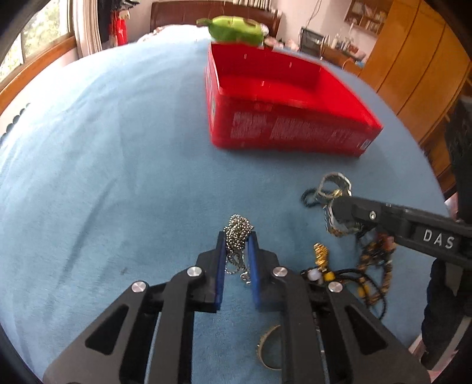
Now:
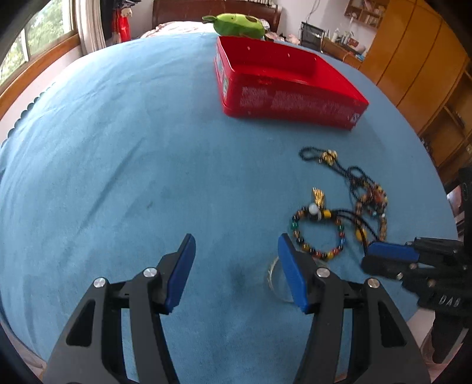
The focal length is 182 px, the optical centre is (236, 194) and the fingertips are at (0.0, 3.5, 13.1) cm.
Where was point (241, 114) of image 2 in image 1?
[232, 146]
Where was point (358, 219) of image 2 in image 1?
[362, 276]
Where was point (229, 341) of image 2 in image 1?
out of view
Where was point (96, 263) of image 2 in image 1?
[77, 324]
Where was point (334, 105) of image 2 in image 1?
[345, 133]
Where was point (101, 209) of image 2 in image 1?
[75, 266]
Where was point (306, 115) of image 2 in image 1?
[310, 145]
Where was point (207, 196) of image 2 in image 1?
[188, 261]
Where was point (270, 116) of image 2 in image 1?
[267, 147]
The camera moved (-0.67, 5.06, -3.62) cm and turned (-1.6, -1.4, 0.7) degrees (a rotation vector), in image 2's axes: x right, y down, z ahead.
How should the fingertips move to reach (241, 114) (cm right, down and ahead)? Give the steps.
In image 1: (232, 146)
Lens distortion: too large to triangulate
Depth ≈ 23.0 cm
Right of the camera ≈ 0.6 cm
Down from the camera ≈ -10.8 cm
From the fingertips = (right, down, depth) − fingertips = (0.6, -10.8, 23.0) − (0.0, 3.5, 13.1) = (0.6, -14.3, 9.9) cm
Between the fingers? no
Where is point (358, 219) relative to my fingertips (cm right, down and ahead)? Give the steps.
In image 1: (362, 276)
Lens distortion: too large to triangulate
Depth ≈ 17.9 cm
Right of the camera ≈ 14.4 cm
Down from the camera ≈ 2.9 cm
From the fingertips = (right, down, depth) − fingertips = (14.4, 2.9, 17.9) − (0.0, 3.5, 13.1) = (14.4, -0.6, 4.8) cm
Between the fingers? no
